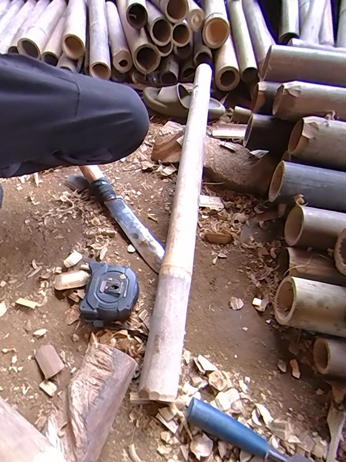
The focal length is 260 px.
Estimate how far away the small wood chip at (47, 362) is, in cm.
36.3
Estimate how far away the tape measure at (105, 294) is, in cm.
40.8
